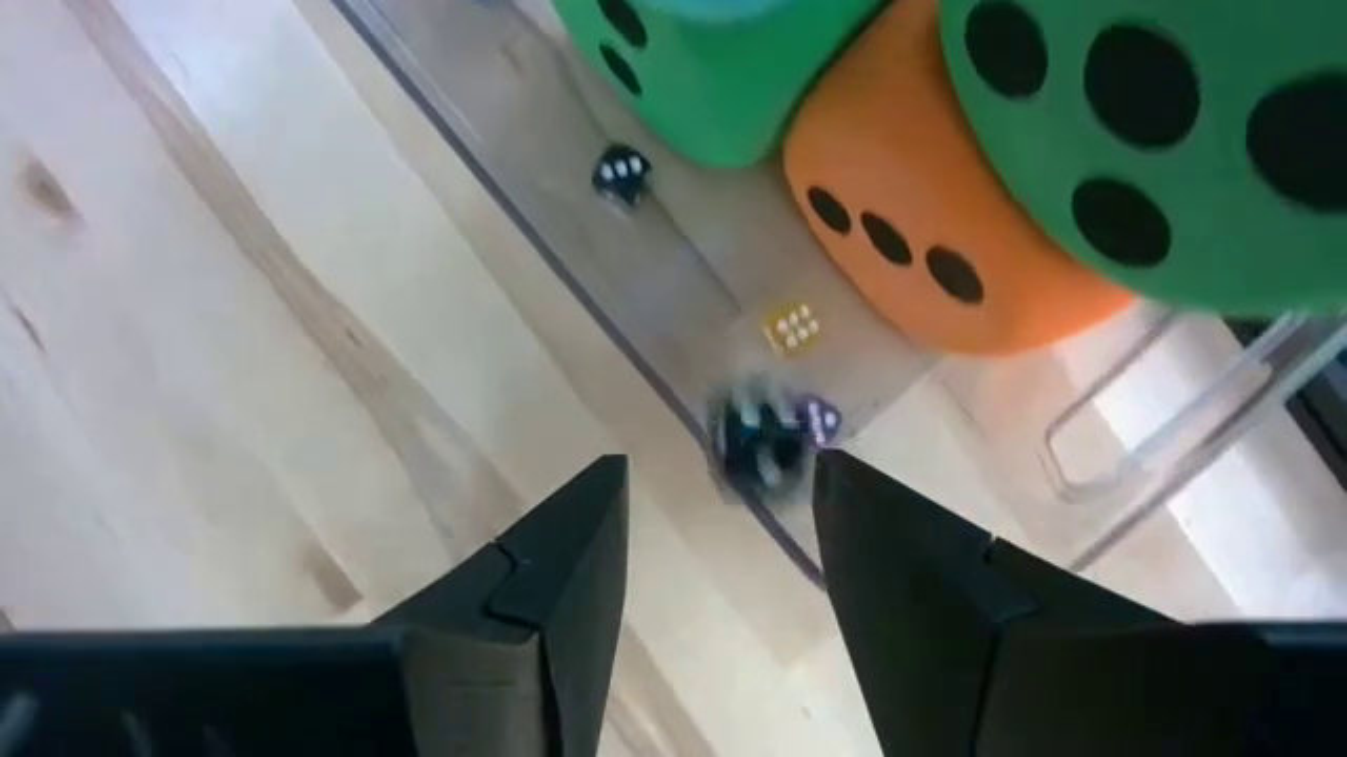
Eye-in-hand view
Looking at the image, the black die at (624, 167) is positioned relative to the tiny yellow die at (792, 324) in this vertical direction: up.
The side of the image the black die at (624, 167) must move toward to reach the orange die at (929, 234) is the right.
